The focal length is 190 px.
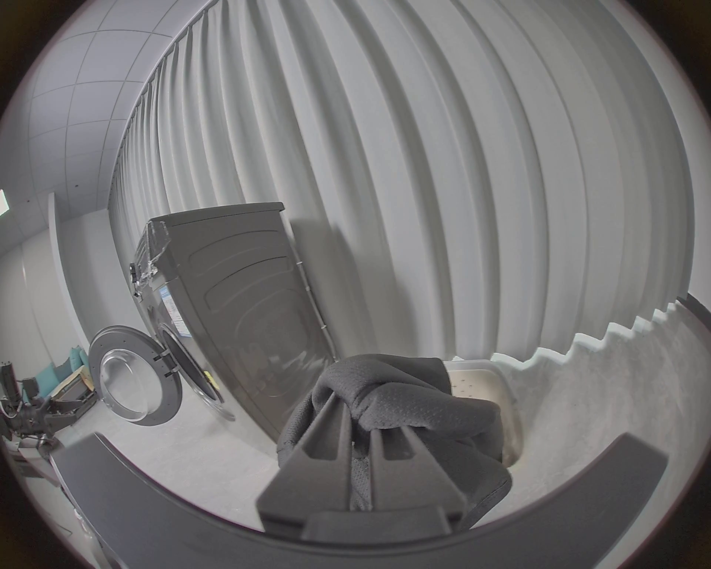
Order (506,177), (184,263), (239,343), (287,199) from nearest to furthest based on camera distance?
1. (184,263)
2. (239,343)
3. (506,177)
4. (287,199)

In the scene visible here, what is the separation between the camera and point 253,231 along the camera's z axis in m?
0.476

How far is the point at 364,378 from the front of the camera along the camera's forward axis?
8.0 cm

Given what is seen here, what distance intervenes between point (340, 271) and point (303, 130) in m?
0.600

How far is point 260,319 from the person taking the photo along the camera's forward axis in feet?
1.504

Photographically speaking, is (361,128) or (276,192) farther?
(276,192)

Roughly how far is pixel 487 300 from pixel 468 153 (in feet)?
1.593

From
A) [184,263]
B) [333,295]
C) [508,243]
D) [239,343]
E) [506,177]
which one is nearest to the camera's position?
[184,263]

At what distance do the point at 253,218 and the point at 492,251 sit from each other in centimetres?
74.4

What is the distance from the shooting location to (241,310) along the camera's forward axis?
0.412 m

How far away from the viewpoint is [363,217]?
0.667 meters

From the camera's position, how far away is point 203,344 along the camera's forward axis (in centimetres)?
31.4

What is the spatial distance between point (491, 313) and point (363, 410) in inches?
29.37

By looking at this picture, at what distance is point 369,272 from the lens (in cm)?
71.7

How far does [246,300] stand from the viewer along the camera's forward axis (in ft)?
1.406

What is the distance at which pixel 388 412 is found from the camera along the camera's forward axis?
6.7 centimetres

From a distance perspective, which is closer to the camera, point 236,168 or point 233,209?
point 233,209

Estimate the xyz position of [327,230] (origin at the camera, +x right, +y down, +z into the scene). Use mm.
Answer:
(-118, -216, 761)

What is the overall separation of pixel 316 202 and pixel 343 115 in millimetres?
349

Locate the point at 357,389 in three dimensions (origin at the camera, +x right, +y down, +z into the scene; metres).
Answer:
(0.000, 0.045, 0.077)

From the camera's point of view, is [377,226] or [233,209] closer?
[233,209]

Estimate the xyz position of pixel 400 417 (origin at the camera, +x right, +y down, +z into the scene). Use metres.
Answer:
(0.017, 0.052, 0.065)

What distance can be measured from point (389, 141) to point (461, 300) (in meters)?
0.611
